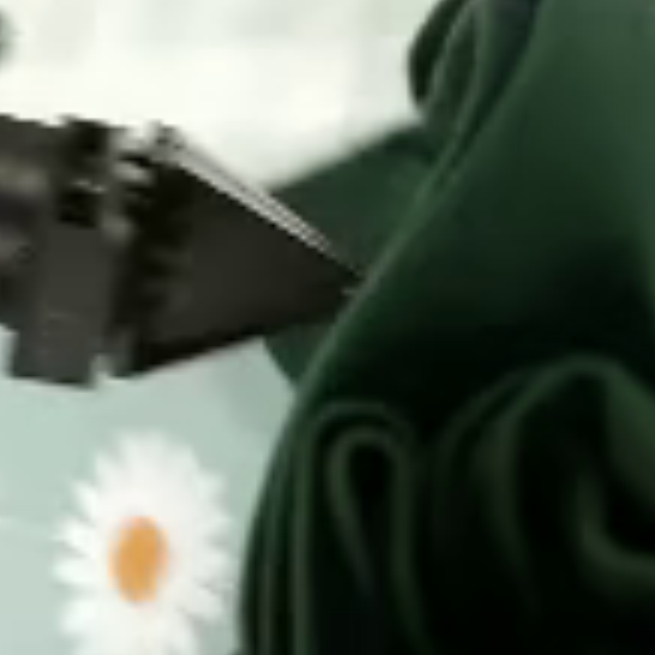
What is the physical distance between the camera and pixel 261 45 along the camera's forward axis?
2.179 feet

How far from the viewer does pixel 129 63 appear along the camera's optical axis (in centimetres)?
72.5

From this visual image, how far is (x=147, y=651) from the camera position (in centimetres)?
63.4

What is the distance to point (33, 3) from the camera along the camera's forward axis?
0.80 m

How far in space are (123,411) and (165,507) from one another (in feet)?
0.19

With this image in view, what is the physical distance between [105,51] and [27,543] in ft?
0.87

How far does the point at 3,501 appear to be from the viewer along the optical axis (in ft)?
2.36

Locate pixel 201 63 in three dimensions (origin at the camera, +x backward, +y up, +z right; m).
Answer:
(-0.689, 0.131, -0.063)

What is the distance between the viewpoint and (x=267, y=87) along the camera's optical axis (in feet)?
2.15

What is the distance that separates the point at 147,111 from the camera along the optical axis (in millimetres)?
711

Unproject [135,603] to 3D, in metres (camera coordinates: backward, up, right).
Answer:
(-0.644, -0.131, -0.091)

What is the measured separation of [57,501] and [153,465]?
71 mm

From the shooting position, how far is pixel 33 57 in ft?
2.57

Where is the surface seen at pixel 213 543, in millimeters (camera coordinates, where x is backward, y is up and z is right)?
(-621, -99, -52)

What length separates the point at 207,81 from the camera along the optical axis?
2.242 feet
